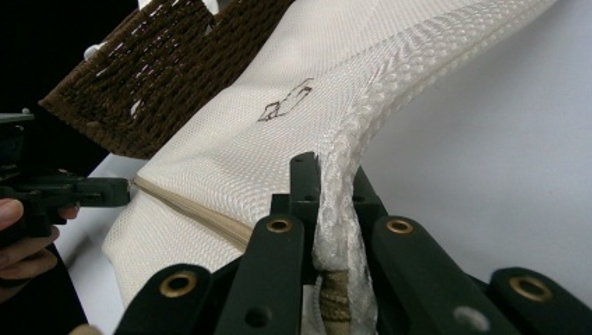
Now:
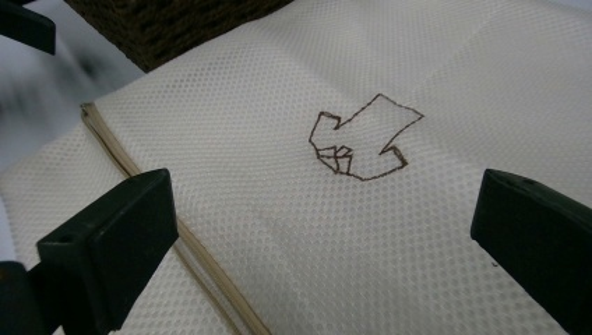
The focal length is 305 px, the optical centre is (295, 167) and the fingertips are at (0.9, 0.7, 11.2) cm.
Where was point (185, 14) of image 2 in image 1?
[170, 110]
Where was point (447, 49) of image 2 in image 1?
[355, 30]
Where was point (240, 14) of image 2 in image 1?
[208, 93]
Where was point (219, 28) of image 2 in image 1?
[197, 108]
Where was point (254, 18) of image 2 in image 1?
[219, 91]
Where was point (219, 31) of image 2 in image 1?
[198, 109]
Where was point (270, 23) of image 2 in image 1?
[230, 88]
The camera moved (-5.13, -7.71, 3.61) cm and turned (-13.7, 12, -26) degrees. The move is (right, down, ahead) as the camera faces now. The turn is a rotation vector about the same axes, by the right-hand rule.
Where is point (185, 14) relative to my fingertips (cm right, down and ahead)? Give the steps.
Match in image 1: (170, 110)
Lens distortion: small
Without the rotation = (170, 110) rotated by (13.7, -12, 26) degrees = (137, -59)
Parallax in y = -59 − 14 = -73 px
Pixels from centre = -59 − 167 = -226 px
Depth = (focal length × move down − pixels from centre × move ahead) ÷ parallax = (305 × (-7.71) − (-226) × 3.61) ÷ (-73) = (-2351.55 − (-815.86)) ÷ (-73) = -1535.69 ÷ (-73) = 21.0 cm
Right of the camera = (x − centre x) × depth ÷ focal length = (185 − 295) × 21.0 ÷ 305 = -7.6 cm
Down from the camera = (y − centre y) × depth ÷ focal length = (14 − 167) × 21.0 ÷ 305 = -10.5 cm
Offset = (right, down, depth) − fingertips = (-7.6, -10.5, 21.0) − (0.9, 0.7, 11.2) = (-8.5, -11.2, 9.8) cm
Between the fingers? no
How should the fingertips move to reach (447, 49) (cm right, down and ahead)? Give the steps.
Match in image 1: (355, 30)
Lens distortion: small
Without the rotation = (355, 30) rotated by (13.7, -12, 26) degrees = (372, -27)
Parallax in y = -27 − 49 = -76 px
Pixels from centre = -27 − 167 = -194 px
Depth = (focal length × move down − pixels from centre × move ahead) ÷ parallax = (305 × (-7.71) − (-194) × 3.61) ÷ (-76) = (-2351.55 − (-700.34)) ÷ (-76) = -1651.21 ÷ (-76) = 21.7 cm
Right of the camera = (x − centre x) × depth ÷ focal length = (447 − 295) × 21.7 ÷ 305 = 10.8 cm
Down from the camera = (y − centre y) × depth ÷ focal length = (49 − 167) × 21.7 ÷ 305 = -8.4 cm
Offset = (right, down, depth) − fingertips = (10.8, -8.4, 21.7) − (0.9, 0.7, 11.2) = (9.9, -9.1, 10.5) cm
Between the fingers? no
